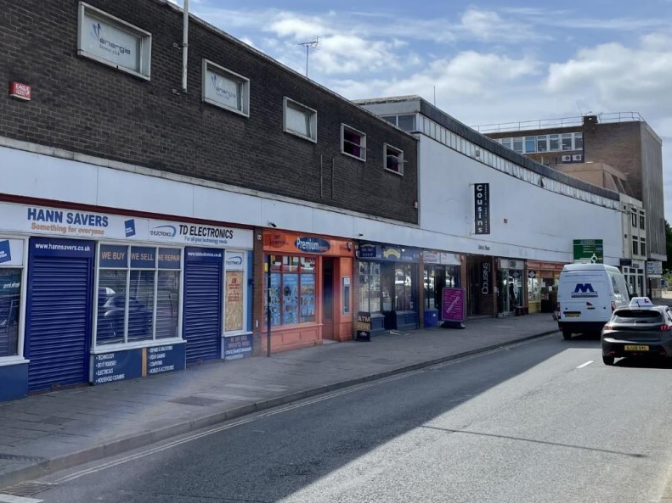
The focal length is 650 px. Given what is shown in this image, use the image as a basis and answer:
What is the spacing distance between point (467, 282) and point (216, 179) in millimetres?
21177

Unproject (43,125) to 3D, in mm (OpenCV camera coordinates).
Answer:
(-4753, -2059, 10482)

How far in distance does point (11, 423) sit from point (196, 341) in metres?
5.64

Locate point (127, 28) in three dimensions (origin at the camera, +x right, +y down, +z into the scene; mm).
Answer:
(-3952, -4243, 12292)

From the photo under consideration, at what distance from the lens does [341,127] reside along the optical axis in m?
19.9

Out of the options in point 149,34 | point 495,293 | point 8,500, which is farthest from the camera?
point 495,293

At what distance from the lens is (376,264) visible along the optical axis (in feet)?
71.9

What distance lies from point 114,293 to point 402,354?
773 cm

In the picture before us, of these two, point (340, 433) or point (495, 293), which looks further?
point (495, 293)

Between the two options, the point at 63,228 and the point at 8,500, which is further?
the point at 63,228

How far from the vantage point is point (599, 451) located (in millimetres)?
7122

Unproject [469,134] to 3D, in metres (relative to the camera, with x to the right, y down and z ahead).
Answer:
(6.22, -5.48, 30.81)

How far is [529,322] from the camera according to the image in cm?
2895

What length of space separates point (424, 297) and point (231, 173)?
494 inches

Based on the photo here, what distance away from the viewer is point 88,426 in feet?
27.1

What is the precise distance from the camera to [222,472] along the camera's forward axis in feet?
21.0

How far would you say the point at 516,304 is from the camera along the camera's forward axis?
34.8 m

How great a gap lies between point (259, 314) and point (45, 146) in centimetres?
685

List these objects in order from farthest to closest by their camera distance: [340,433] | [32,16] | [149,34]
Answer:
1. [149,34]
2. [32,16]
3. [340,433]

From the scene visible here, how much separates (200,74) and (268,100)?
2.65m

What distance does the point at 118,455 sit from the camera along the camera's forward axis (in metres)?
7.34

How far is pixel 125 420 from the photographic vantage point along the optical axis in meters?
8.65

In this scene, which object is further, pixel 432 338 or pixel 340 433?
pixel 432 338
